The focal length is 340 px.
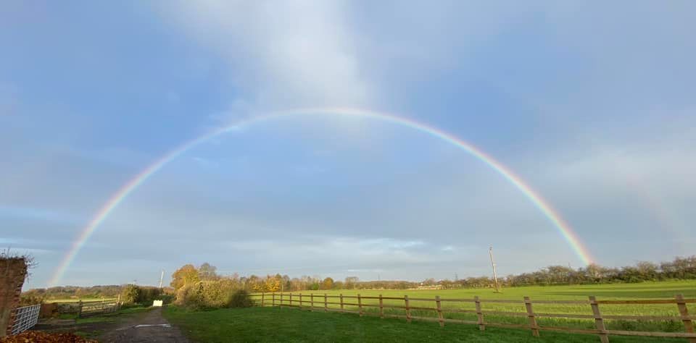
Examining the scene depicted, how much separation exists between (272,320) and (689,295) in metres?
30.7

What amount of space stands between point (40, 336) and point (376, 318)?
11.6 meters

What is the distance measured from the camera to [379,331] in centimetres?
1134

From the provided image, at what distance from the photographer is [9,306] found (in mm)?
9328

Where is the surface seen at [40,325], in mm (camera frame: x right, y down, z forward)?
(-15470, 7762, 17234)

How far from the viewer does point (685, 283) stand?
140 ft

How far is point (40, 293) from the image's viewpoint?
26.2 metres

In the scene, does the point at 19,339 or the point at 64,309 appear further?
the point at 64,309

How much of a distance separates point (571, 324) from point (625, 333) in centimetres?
608

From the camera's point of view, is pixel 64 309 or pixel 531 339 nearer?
pixel 531 339

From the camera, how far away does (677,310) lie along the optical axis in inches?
663

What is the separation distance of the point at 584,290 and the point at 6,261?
54.7m

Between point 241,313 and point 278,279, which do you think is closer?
point 241,313

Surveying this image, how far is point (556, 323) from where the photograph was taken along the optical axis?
1357 cm

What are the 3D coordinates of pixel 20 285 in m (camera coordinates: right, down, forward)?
(-9.45, 3.30, 9.88)

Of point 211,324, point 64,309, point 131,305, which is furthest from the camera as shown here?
point 131,305

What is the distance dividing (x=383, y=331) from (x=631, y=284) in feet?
203

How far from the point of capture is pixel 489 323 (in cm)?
1110

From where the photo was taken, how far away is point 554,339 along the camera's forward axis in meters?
9.28

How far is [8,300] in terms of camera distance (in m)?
9.31

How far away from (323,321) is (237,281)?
62.0 feet

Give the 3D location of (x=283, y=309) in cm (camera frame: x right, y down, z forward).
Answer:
(-440, 938, 2322)

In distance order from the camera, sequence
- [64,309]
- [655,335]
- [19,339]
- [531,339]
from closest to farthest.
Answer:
1. [19,339]
2. [655,335]
3. [531,339]
4. [64,309]
